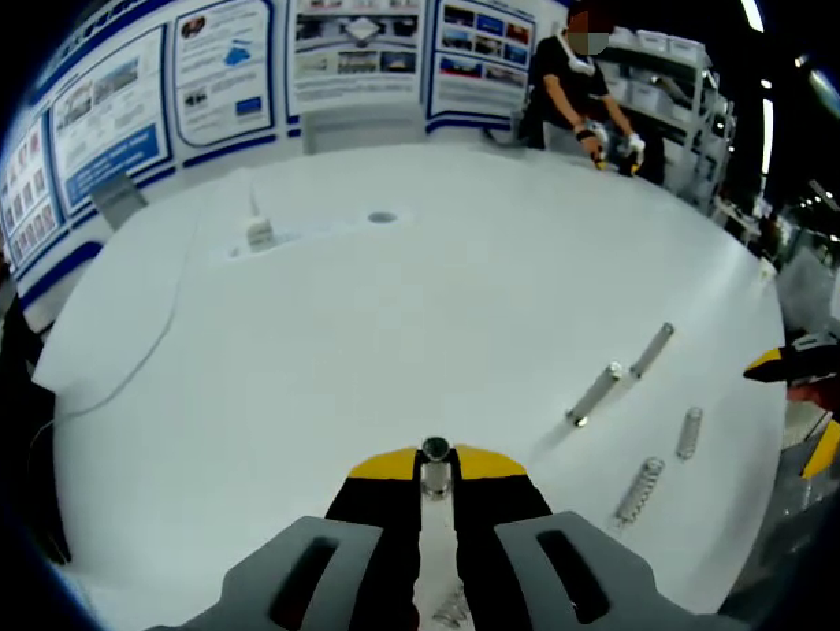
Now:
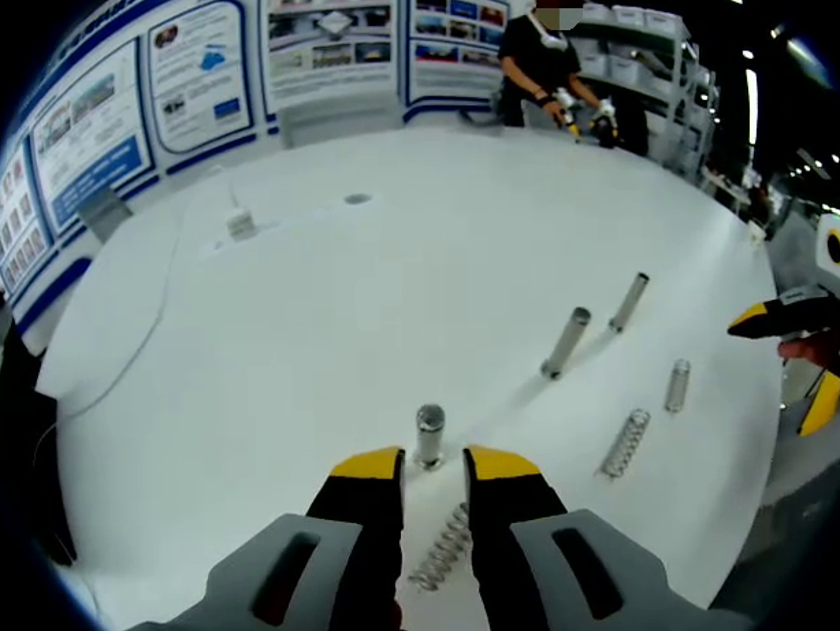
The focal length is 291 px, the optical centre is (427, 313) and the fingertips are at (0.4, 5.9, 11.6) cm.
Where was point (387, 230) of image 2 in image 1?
[412, 253]
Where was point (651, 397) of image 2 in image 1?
[665, 444]
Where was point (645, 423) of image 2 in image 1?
[659, 470]
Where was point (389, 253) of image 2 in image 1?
[414, 279]
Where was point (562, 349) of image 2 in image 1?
[590, 399]
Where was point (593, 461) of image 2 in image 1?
[609, 506]
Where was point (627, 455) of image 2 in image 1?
[640, 501]
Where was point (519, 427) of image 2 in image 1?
[542, 470]
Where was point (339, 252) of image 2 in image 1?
[363, 273]
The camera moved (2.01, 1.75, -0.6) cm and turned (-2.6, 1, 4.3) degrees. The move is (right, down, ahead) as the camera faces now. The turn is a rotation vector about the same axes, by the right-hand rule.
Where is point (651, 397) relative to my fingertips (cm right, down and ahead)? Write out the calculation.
Same point in image 1: (665, 444)
Lens distortion: too large to triangulate
Depth by eye ≈ 16.7 cm
Right of the camera ≈ 17.3 cm
Down from the camera ≈ 6.5 cm
From the fingertips = (right, down, depth) − fingertips = (17.3, 6.5, 16.7) − (0.4, 5.9, 11.6) = (16.9, 0.6, 5.1) cm
Between the fingers? no
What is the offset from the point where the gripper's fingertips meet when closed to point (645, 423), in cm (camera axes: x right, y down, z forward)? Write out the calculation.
Same point in image 1: (659, 470)
Lens distortion: too large to triangulate
Depth by eye ≈ 14.6 cm
Right of the camera ≈ 14.8 cm
Down from the camera ≈ 7.5 cm
From the fingertips = (right, down, depth) − fingertips = (14.8, 7.5, 14.6) − (0.4, 5.9, 11.6) = (14.4, 1.6, 3.0) cm
Between the fingers? no
